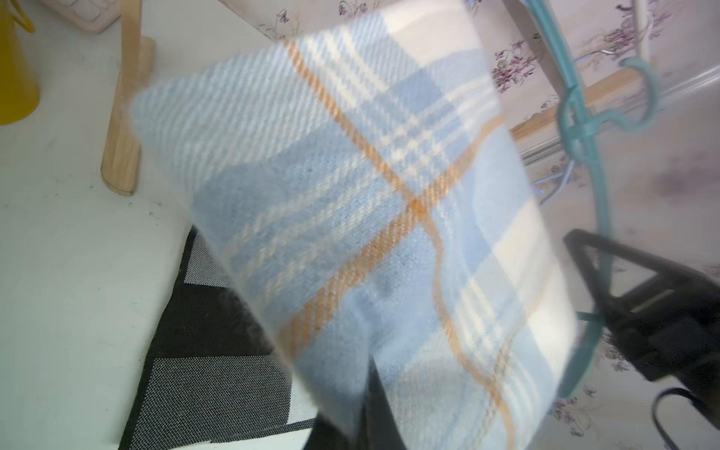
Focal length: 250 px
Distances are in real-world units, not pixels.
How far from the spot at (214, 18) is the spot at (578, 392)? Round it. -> 110 cm
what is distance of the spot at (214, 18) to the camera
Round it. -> 45 cm
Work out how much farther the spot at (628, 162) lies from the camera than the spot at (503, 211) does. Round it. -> 49 cm
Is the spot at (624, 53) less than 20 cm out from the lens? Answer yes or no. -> no
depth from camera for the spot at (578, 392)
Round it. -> 62 cm
